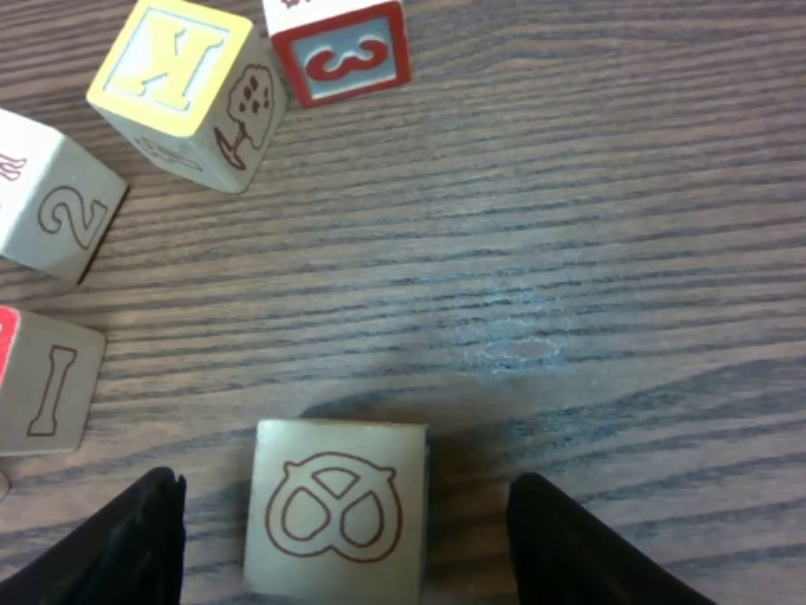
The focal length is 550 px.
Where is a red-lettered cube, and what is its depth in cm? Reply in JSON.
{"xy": [338, 39], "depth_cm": 12.2}
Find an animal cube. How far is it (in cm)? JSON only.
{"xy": [188, 93], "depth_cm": 11.6}
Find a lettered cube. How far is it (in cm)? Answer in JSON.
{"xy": [9, 187], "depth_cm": 11.7}
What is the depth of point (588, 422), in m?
0.118
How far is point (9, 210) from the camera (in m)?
0.116
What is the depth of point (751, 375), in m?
0.115
